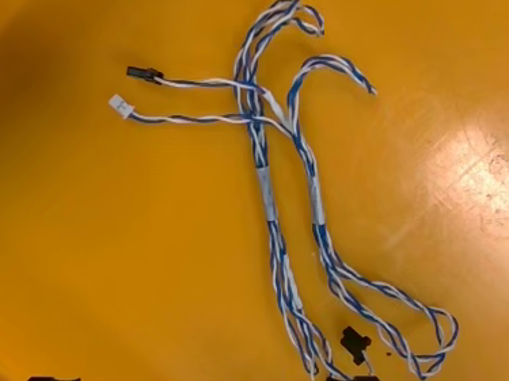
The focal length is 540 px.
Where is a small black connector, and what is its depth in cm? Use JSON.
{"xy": [350, 341], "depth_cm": 20.5}
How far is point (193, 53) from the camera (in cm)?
18.7
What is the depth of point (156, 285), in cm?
20.3
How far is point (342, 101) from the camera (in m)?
0.189
